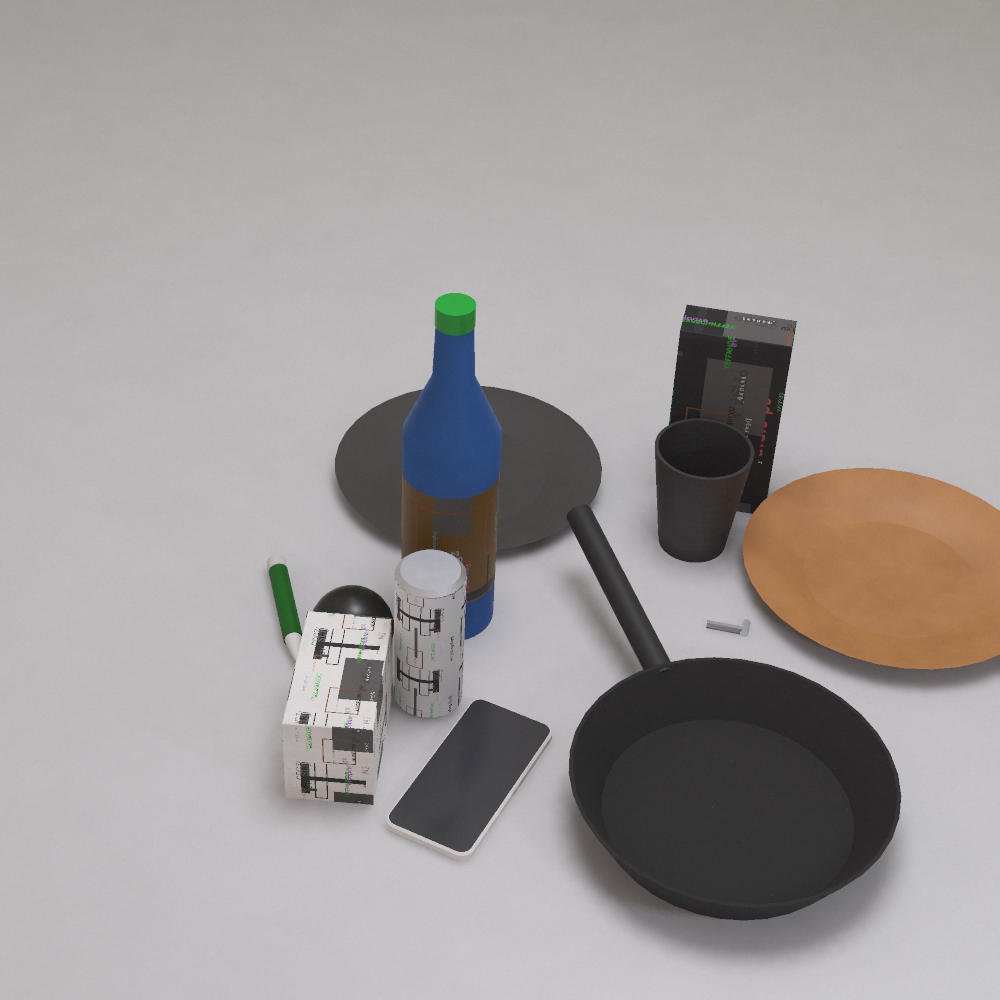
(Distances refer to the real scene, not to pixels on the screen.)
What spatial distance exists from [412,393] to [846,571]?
0.438 m

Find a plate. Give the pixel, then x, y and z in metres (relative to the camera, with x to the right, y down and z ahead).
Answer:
(881, 566), at (0.327, 0.057, 1.579)

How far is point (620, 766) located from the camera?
1.390 metres

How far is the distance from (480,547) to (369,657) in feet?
0.451

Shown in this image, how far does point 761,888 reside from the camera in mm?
1306

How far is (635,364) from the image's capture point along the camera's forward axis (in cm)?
180.3

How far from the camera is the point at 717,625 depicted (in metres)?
1.512

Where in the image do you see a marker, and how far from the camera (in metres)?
(285,603), 1.497 metres

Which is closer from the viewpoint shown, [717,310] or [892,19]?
[717,310]

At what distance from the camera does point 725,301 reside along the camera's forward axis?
6.220ft

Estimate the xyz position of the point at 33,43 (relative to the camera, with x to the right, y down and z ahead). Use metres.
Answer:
(-0.578, -0.566, 2.286)

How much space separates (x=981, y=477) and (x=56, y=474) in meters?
0.836

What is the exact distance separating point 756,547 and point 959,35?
112.4 cm

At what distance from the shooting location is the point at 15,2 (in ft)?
7.788

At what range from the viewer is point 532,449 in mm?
1685

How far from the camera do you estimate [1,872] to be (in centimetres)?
129.6

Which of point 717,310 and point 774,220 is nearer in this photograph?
point 717,310

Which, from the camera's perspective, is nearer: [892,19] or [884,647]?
[884,647]

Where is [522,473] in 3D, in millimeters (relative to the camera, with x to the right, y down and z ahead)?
(20, -24, 1658)
